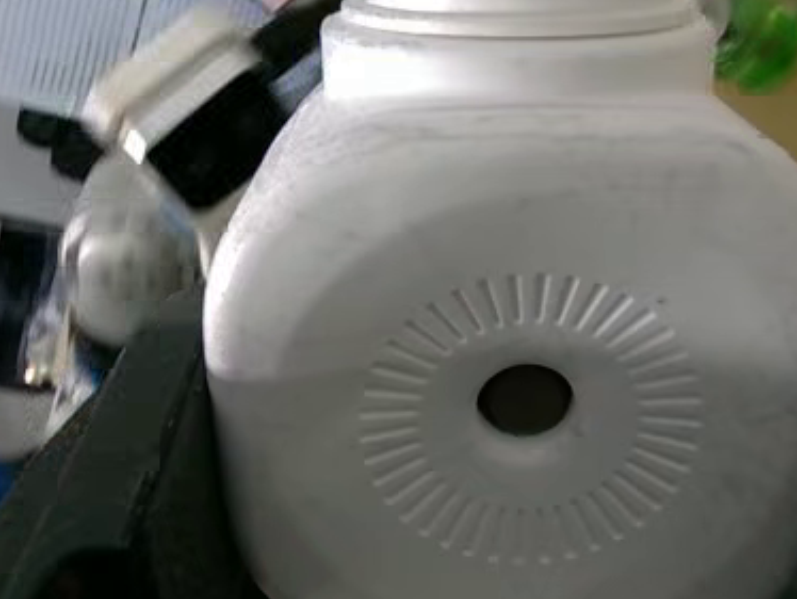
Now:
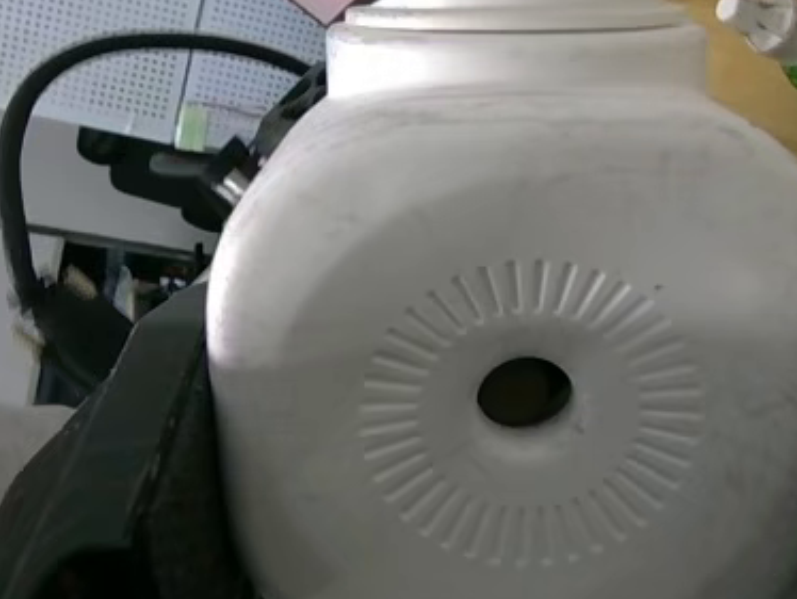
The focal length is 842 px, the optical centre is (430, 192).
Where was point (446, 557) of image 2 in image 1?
moved
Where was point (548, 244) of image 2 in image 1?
moved
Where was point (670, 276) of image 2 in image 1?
moved
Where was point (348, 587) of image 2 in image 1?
moved
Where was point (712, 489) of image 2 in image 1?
moved
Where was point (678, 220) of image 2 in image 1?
moved
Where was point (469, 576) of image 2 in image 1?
moved
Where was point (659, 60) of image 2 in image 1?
on the gripper
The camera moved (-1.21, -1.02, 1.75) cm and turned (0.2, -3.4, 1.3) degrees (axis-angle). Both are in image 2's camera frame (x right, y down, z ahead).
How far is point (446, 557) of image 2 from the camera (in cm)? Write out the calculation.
In image 1: it moved, so can't triangulate
Depth by eye ≈ 7.3 cm
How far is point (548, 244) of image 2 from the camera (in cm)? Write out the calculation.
In image 1: it moved, so can't triangulate
Depth by eye ≈ 6.8 cm
